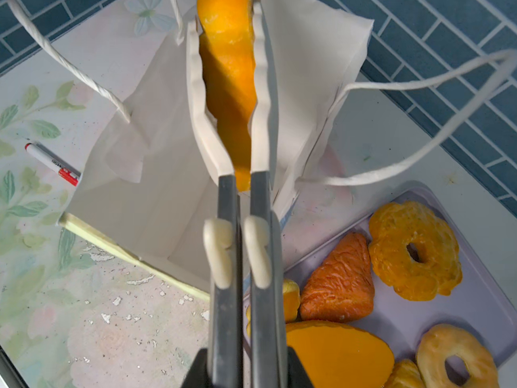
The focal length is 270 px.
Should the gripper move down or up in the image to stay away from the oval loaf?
Up.

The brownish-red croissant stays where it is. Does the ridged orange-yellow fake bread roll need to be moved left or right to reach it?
Right.

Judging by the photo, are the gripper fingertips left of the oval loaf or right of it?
Left.

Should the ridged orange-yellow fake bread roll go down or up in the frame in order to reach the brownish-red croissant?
Down.

